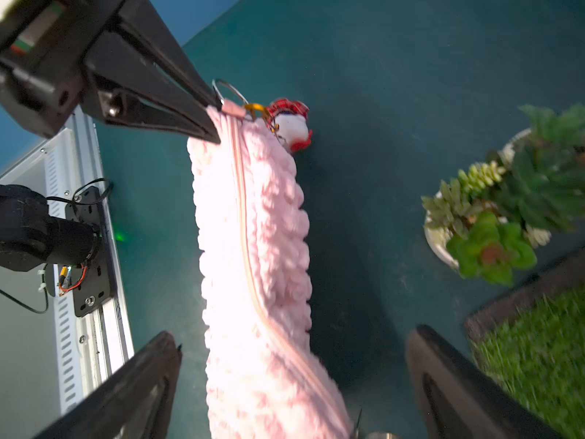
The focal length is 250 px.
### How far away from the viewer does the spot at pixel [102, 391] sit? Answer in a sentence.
The z-distance from the camera to the spot at pixel [102, 391] is 0.065 m.

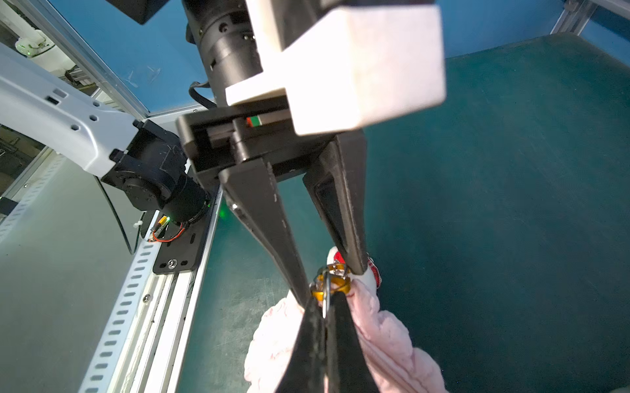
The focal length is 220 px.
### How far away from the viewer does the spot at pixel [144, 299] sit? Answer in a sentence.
The z-distance from the camera to the spot at pixel [144, 299] is 0.319 m.

